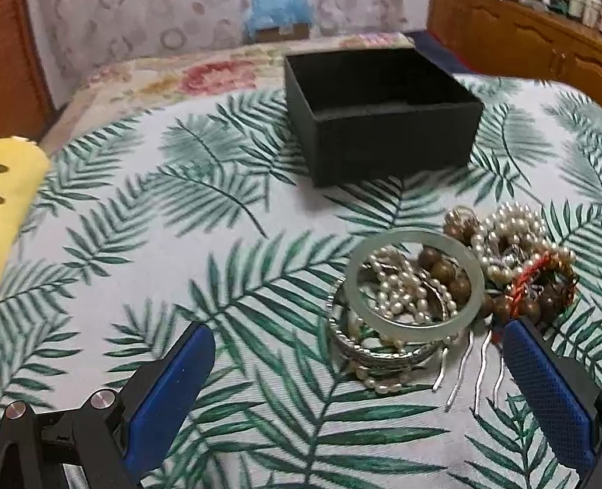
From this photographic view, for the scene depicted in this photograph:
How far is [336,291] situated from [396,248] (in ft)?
0.160

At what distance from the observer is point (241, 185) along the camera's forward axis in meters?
0.260

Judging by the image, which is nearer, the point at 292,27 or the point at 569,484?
the point at 569,484

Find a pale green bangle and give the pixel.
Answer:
(414,280)

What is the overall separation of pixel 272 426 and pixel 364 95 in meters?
0.294

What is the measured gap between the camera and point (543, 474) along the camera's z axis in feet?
0.373

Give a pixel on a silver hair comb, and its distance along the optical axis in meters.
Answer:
[483, 366], 0.157 meters

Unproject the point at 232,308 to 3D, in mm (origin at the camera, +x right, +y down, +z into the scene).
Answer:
(-38, 35, 193)

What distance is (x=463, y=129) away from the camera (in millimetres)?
233

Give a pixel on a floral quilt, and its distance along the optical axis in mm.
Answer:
(209, 76), 1108 mm

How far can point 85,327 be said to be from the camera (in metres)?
0.187

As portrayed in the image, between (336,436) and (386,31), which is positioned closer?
(336,436)

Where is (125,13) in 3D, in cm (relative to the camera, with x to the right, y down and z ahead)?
(-106.0, -125.7, 155.1)

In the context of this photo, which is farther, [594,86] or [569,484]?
[594,86]

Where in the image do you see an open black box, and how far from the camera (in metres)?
(384, 114), 0.212 metres

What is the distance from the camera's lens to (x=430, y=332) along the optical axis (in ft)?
0.493

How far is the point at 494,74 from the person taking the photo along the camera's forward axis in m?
1.494

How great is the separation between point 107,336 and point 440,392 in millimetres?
181

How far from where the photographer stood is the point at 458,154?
0.251 m

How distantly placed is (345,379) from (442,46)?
4.825 feet

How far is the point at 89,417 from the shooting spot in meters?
0.065
